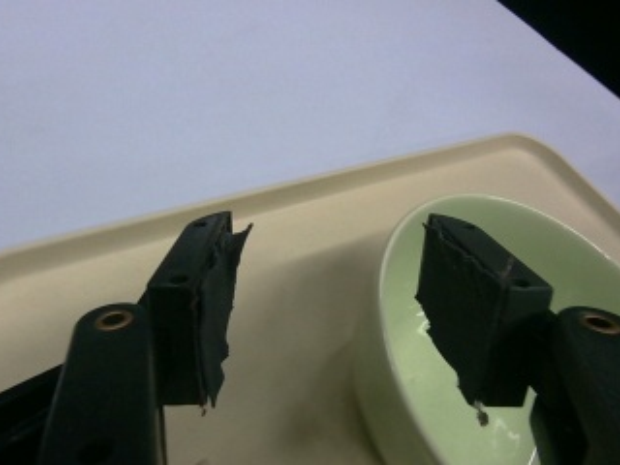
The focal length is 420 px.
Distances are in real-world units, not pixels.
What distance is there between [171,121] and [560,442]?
0.223 m

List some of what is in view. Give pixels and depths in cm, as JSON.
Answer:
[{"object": "beige tray", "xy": [307, 219], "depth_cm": 21.4}, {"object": "pale green bowl", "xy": [591, 256], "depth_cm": 17.0}]

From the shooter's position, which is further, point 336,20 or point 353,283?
point 336,20

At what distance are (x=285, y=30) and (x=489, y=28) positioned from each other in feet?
0.851

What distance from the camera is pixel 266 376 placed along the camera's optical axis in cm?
16.2

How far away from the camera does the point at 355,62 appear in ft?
1.087

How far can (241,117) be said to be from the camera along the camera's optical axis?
0.251 meters

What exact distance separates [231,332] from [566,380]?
0.125 meters

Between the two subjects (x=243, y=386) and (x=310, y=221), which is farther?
(x=310, y=221)

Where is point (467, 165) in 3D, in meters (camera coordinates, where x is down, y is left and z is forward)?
(-0.045, -0.106, 0.287)

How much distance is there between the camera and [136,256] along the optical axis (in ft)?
0.566

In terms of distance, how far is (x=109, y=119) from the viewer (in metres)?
0.218

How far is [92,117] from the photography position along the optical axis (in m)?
0.215

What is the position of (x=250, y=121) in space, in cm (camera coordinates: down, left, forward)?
(-6.7, 3.6, 25.1)

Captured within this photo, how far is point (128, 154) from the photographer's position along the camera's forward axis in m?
0.208

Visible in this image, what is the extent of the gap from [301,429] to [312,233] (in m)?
0.091

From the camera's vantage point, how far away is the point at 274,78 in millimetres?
285

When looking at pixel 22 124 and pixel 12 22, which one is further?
pixel 12 22
